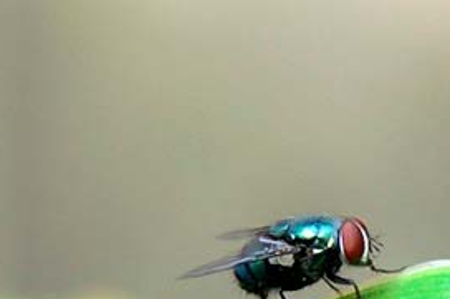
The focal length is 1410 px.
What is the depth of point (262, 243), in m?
0.075
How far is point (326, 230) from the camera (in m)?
0.074
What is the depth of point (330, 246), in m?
0.073
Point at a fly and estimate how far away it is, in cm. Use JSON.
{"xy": [298, 261], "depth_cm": 7.4}
